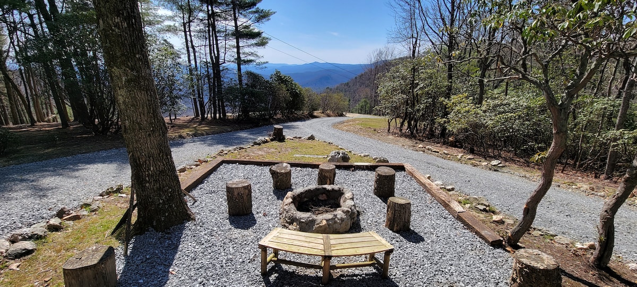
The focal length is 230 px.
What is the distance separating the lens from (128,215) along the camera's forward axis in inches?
106

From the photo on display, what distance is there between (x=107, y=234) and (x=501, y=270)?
4.82 m

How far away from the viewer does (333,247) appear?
2357 millimetres

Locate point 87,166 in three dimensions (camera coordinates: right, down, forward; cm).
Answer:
(-610, 60, 611)

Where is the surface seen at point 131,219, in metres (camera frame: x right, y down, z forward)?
(-2.69, 1.10, 3.32)

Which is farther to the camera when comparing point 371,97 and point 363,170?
point 371,97

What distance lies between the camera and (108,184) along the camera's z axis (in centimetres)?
489

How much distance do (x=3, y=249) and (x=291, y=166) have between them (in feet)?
13.8

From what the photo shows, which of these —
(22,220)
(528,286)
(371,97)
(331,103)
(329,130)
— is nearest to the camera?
(528,286)

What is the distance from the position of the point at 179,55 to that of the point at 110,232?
10.6 metres

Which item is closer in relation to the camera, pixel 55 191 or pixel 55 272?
pixel 55 272

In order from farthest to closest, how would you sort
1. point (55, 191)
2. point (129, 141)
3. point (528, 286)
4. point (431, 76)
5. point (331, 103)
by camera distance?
1. point (331, 103)
2. point (431, 76)
3. point (55, 191)
4. point (129, 141)
5. point (528, 286)

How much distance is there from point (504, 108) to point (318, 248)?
8656 mm

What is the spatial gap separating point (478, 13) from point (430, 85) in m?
7.96

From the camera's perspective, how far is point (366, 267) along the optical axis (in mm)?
2607

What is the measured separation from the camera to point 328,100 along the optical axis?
25.2 metres

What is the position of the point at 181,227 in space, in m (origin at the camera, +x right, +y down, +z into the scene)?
(-1.85, 1.13, 3.11)

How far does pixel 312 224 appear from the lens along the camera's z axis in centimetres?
308

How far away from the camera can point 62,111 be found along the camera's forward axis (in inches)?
425

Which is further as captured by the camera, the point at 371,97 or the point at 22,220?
the point at 371,97

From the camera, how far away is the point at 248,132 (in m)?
12.3

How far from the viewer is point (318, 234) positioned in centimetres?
265

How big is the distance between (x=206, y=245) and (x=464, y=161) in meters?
8.13
